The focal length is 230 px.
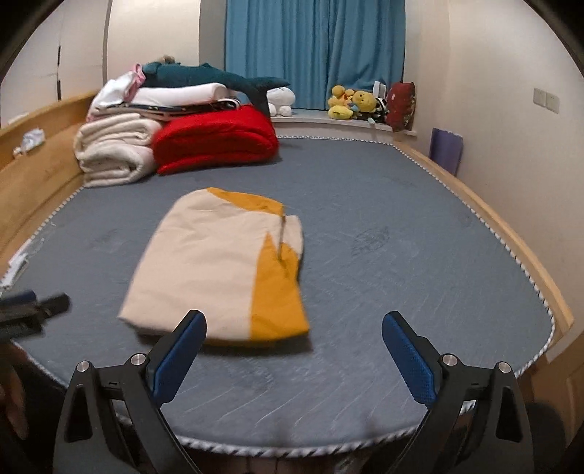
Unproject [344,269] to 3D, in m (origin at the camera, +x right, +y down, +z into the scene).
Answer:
(0.105, 0.042, 0.450)

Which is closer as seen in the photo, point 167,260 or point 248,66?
point 167,260

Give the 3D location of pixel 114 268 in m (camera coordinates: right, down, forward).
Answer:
(-0.445, 0.049, 0.432)

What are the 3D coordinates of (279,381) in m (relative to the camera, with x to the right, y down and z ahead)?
(-0.019, 0.184, 0.274)

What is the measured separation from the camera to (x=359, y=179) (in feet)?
2.73

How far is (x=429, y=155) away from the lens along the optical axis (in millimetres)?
1205

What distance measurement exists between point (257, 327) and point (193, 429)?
178mm

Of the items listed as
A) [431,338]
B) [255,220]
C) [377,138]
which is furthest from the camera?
[377,138]

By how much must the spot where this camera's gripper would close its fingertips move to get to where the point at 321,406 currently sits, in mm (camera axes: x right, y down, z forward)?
(37, 174, 117)

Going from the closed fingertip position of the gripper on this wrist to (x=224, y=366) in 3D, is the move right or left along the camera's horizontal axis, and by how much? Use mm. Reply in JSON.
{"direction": "left", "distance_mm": 101}

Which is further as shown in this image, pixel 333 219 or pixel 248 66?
pixel 248 66

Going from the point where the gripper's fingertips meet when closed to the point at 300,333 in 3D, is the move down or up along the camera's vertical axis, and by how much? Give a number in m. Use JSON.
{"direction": "down", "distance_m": 0.077}

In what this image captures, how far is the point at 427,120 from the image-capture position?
1.16 meters

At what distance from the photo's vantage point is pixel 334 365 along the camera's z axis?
294mm

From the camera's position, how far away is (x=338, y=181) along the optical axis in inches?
32.09

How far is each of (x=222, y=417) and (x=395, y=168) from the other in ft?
3.83

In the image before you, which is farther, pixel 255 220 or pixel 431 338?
pixel 255 220

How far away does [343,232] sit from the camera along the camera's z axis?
55.2 cm

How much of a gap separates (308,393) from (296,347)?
0.08 meters

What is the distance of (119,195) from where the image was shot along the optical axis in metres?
0.78

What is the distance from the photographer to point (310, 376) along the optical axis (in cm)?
28.1

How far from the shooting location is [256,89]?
0.89 m

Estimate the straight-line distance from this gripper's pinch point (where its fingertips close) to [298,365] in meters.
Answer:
0.21

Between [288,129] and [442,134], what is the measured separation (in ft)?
3.35

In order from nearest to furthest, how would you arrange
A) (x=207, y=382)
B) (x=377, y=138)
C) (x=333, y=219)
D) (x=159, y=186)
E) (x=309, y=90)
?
(x=207, y=382)
(x=333, y=219)
(x=159, y=186)
(x=377, y=138)
(x=309, y=90)

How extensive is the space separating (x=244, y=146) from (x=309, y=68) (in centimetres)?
137.1

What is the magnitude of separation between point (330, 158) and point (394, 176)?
1.061 ft
